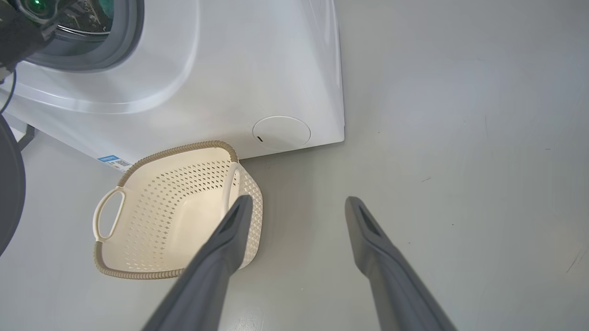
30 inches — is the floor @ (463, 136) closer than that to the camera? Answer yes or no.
Yes
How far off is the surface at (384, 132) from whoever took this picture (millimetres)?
Estimated at 450 millimetres.
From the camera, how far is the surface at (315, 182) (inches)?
Roughly 17.8 inches from the viewpoint.
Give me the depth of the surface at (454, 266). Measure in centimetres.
About 31.7 centimetres.
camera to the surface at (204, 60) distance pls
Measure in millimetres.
Its depth is about 293 millimetres.
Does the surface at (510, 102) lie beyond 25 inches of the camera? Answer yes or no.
No
